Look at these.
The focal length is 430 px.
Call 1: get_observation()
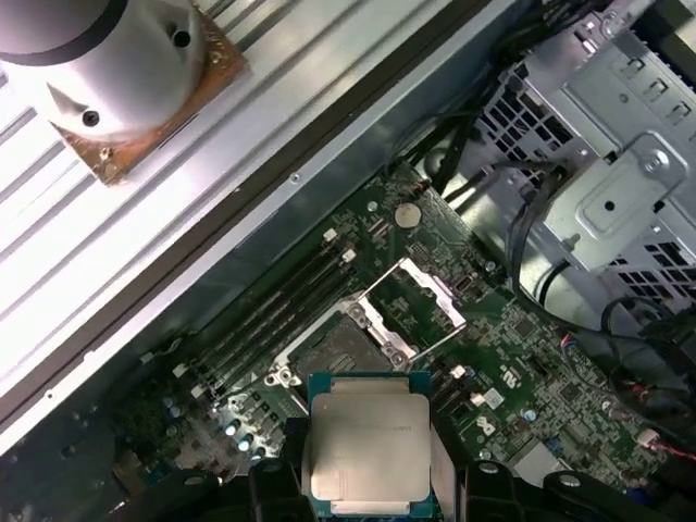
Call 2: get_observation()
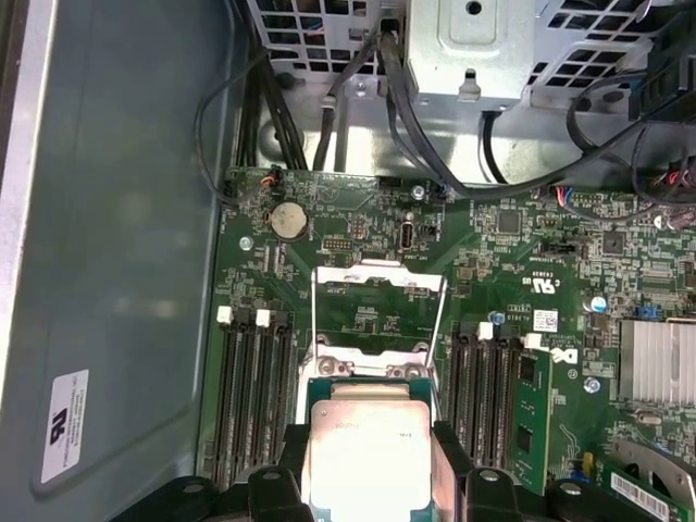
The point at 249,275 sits 10 in from the camera.
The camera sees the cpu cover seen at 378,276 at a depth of 9 in.
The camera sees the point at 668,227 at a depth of 9 in.
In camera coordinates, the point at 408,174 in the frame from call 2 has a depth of 10 in.
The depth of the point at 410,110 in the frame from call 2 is 7 in.
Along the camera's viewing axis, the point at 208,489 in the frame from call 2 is 4 in out.
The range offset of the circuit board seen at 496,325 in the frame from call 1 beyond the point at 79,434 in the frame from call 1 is 3 in.
